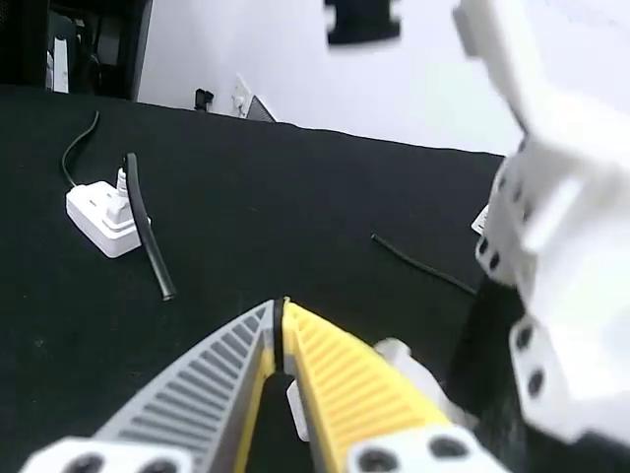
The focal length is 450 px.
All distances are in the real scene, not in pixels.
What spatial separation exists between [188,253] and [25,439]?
0.135 metres

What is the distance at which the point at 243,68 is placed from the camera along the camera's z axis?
1.262 meters

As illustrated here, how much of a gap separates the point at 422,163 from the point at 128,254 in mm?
378

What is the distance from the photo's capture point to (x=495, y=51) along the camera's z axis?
2.76 inches

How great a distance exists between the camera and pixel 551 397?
0.251 feet

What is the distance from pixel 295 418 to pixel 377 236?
0.194m

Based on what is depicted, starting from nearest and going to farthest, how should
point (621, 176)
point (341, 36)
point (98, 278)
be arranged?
1. point (621, 176)
2. point (341, 36)
3. point (98, 278)

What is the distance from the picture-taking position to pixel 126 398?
20.7 cm

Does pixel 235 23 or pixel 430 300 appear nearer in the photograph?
pixel 430 300

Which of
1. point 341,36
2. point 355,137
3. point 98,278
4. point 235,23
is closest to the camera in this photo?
point 341,36

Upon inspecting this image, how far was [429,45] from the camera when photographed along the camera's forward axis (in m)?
0.816

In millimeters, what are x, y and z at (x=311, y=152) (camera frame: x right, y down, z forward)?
(8, -81, 454)

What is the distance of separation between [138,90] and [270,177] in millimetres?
1132

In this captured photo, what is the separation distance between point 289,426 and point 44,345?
0.124 metres

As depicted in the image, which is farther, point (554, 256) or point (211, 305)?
point (211, 305)

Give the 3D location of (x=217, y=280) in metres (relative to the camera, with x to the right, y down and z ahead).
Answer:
(-0.055, 0.030, 0.281)

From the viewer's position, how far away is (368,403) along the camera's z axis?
0.299 ft

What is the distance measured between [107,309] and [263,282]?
3.80 inches

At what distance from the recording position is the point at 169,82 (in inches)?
53.54

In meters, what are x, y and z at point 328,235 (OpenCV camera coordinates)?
(0.020, 0.002, 0.360)

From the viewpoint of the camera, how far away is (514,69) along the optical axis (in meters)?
0.069

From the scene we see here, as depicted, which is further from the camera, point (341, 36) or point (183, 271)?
point (183, 271)

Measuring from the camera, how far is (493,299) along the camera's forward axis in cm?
12.3
